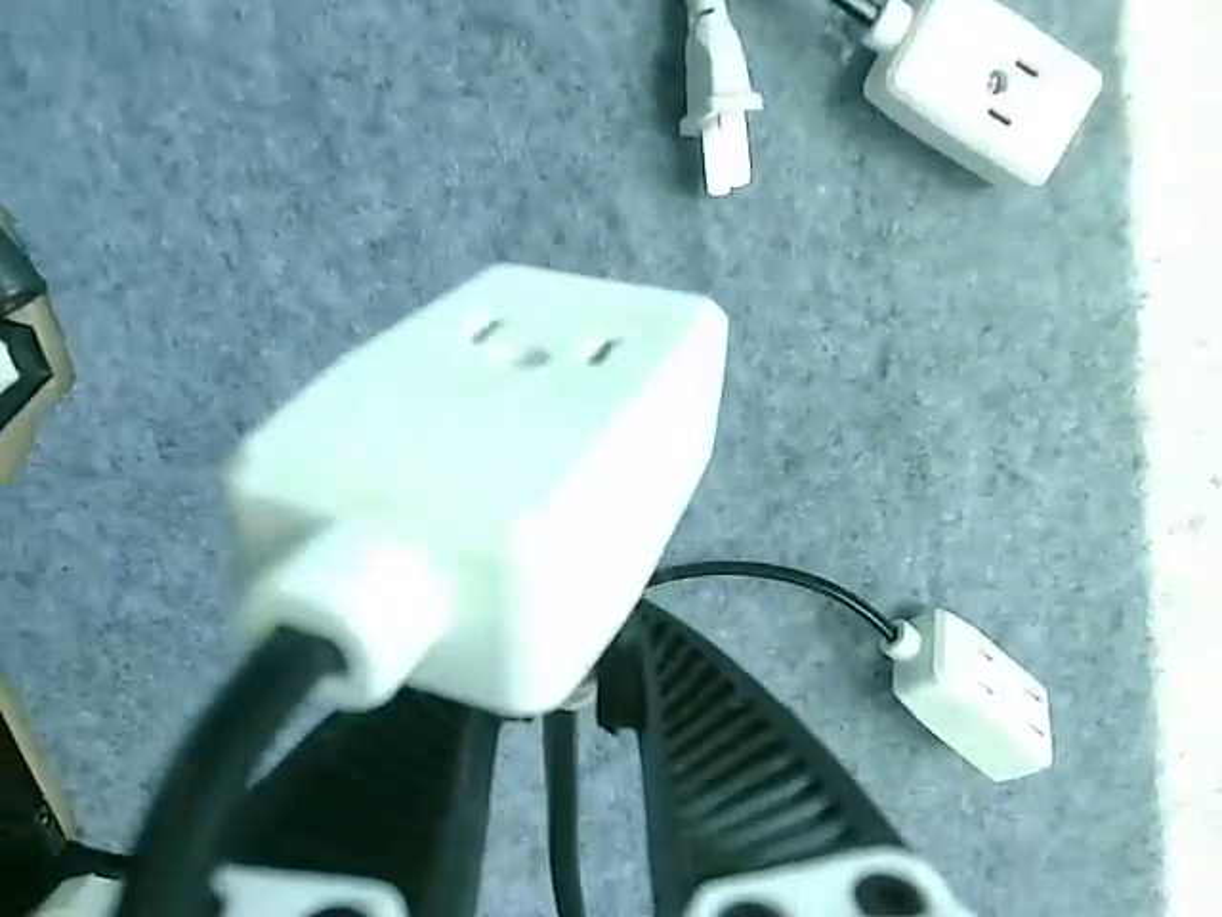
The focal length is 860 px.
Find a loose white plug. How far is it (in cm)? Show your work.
Pixel: (716, 106)
Edges: (685, 96), (760, 100)
Apparent span = √((760 − 685)² + (100 − 96)²) = 75 px
Actual span ≈ 1.9 cm
Depth = focal length × actual span / apparent span = 860 × 1.9 / 75 = 21.8 cm
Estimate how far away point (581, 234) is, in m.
0.224
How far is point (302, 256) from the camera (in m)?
0.216
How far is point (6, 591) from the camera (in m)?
0.227
